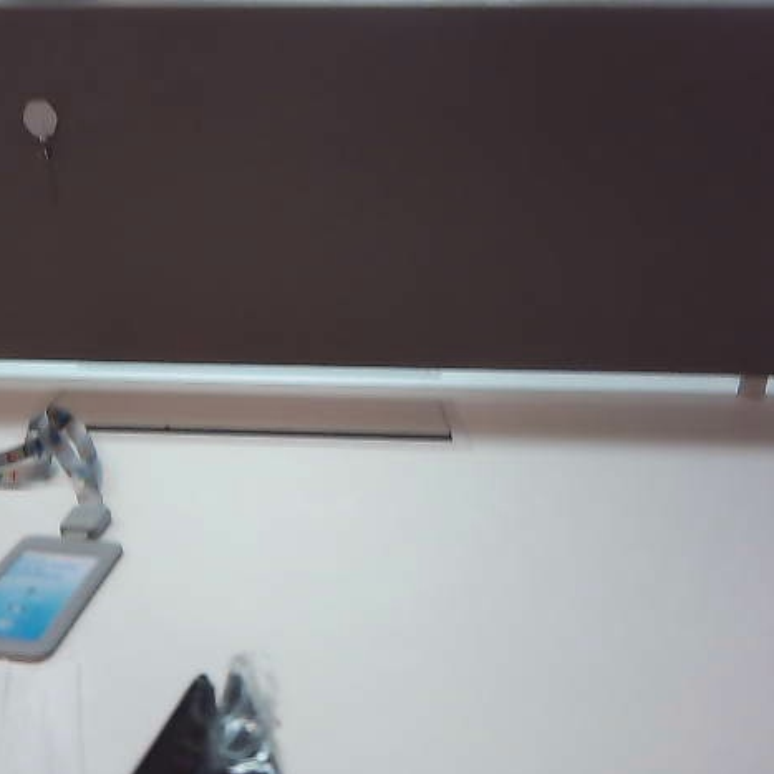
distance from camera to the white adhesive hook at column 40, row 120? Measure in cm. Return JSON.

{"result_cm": 68.5}

